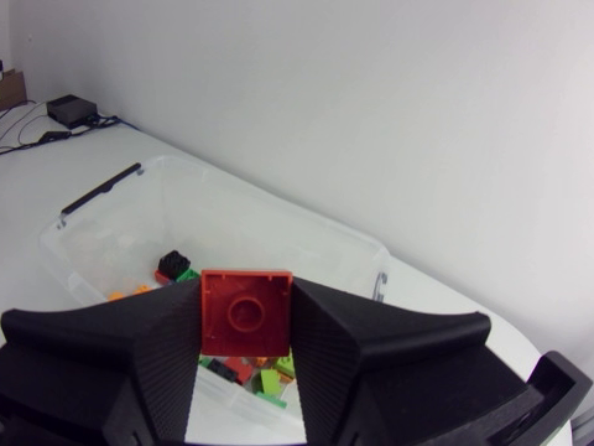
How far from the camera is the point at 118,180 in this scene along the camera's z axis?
0.240 metres

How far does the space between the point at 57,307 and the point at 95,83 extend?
826mm

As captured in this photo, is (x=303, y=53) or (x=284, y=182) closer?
(x=303, y=53)

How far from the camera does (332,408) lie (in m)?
0.054

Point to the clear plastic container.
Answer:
(274,217)

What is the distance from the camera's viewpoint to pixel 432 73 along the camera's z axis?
351 mm

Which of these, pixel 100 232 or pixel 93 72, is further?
pixel 93 72

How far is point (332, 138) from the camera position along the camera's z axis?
485 mm

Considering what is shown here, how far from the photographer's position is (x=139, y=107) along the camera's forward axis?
26.13 inches

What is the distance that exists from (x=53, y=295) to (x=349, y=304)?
0.427m

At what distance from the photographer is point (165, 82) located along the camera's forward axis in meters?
0.578

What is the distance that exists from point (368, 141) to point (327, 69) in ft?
0.458

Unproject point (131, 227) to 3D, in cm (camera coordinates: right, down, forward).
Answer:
(-18.9, 0.7, 28.4)

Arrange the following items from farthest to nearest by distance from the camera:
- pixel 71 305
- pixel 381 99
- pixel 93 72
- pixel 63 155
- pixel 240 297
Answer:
1. pixel 93 72
2. pixel 63 155
3. pixel 381 99
4. pixel 71 305
5. pixel 240 297

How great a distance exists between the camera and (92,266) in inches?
9.33

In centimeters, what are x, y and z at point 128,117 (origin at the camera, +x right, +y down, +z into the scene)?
(-51.2, -32.8, 71.0)

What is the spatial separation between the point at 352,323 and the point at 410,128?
434mm

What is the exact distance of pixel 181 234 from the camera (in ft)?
1.135
